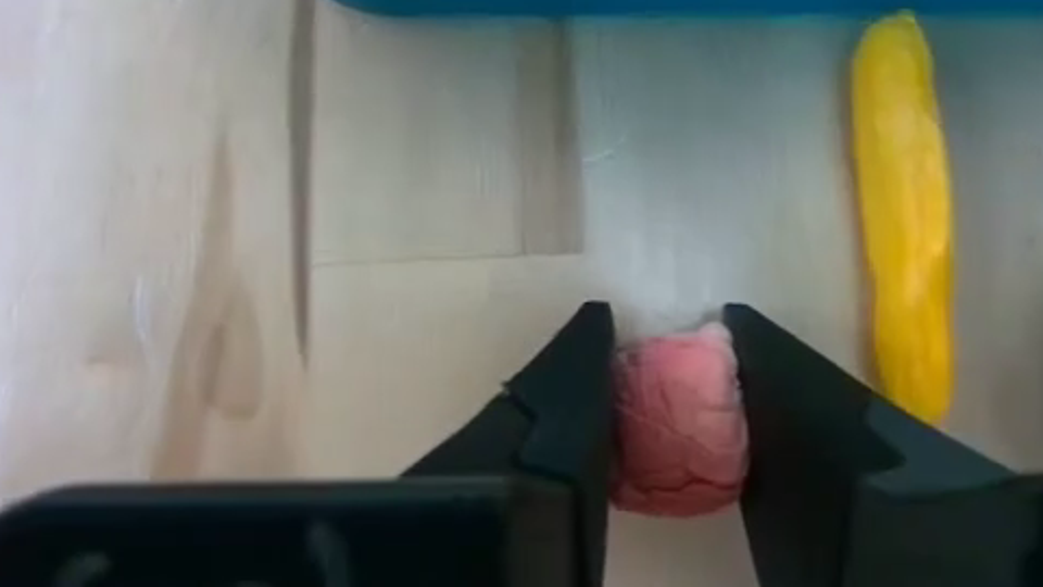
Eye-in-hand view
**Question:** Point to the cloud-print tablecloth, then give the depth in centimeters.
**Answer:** not visible

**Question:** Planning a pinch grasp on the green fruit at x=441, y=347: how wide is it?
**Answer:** can't see any green fruit

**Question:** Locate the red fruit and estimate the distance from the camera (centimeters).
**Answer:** x=674, y=435, 8.6 cm

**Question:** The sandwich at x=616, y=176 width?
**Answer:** can't see any sandwich

